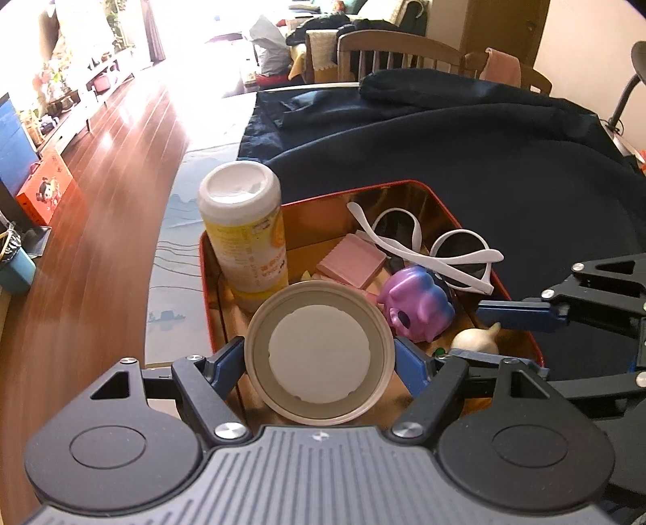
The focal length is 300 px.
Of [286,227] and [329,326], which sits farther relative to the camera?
[286,227]

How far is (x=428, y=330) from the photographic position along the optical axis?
17.9 centimetres

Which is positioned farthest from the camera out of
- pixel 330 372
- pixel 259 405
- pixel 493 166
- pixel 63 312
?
pixel 63 312

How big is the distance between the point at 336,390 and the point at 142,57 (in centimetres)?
481.6

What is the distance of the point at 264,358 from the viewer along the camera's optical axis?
0.454ft

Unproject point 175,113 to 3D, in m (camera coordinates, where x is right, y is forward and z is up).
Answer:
(-1.225, 2.125, 1.330)

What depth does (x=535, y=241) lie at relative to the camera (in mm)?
280

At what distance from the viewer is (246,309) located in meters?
0.22

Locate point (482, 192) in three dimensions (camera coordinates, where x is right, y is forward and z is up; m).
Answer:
(0.199, 0.320, 0.092)

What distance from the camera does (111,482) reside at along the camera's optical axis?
37 mm

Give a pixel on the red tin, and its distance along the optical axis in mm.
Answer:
(518, 342), 163 mm

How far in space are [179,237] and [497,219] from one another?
0.34 meters

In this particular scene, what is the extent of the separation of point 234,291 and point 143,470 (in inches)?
6.47

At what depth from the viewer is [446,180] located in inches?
12.93

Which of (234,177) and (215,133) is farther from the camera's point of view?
(215,133)

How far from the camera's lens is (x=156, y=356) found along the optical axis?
21.1 centimetres

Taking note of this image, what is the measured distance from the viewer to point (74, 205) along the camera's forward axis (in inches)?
57.57

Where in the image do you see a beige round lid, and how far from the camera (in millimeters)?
(318, 353), 140 millimeters

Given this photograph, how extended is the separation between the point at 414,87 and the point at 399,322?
0.43 metres
